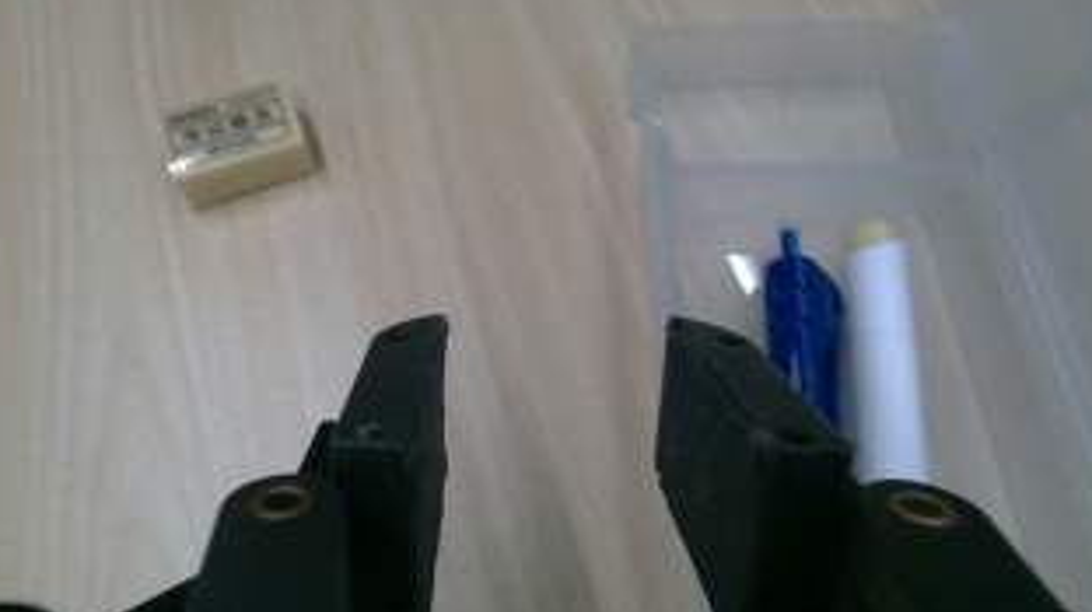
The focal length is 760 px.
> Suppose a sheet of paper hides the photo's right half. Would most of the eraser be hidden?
no
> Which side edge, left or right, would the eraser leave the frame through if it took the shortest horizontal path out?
left
